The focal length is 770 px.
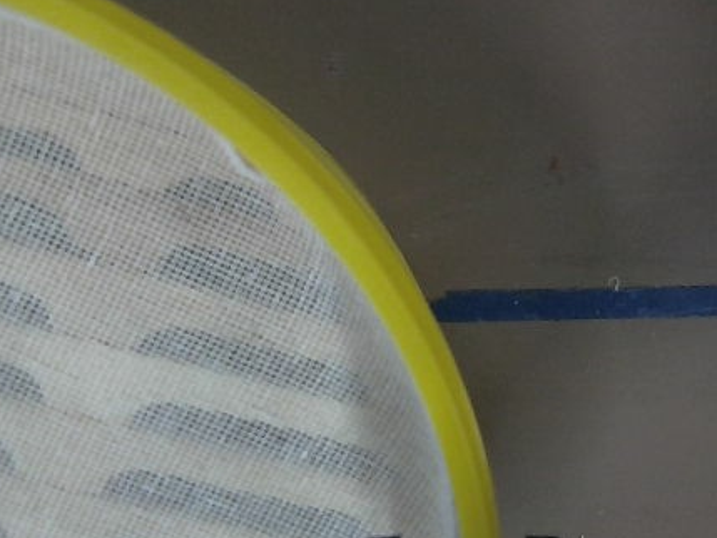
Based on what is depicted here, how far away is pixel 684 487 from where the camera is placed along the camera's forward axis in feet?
0.803

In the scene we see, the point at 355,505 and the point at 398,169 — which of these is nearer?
the point at 355,505

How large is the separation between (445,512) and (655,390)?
0.329 feet

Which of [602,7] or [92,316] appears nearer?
[92,316]

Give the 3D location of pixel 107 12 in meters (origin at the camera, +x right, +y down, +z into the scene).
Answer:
(-0.040, -0.041, 0.128)

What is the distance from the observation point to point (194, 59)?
136 millimetres

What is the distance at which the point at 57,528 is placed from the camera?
0.211m

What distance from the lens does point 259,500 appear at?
198 mm

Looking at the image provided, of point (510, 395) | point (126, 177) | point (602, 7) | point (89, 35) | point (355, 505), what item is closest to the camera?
point (89, 35)

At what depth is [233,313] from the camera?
7.33 inches

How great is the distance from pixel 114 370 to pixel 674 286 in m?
0.164

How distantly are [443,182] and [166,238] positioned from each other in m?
0.086

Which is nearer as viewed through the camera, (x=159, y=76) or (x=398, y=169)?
(x=159, y=76)

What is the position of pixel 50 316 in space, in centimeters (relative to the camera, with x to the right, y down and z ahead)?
(-7.6, 1.2, 19.7)

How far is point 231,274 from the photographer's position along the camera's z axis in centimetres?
18.2

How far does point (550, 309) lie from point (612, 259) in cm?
2.4

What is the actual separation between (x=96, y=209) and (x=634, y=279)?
0.506 ft

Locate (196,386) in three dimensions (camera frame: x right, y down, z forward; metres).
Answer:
(-0.041, 0.030, 0.196)

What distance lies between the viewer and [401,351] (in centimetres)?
14.8

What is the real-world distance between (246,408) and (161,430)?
25mm

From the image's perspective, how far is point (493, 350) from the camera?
239 millimetres

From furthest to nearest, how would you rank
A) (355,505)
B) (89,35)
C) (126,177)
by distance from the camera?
1. (355,505)
2. (126,177)
3. (89,35)

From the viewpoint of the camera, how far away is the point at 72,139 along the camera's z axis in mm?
159
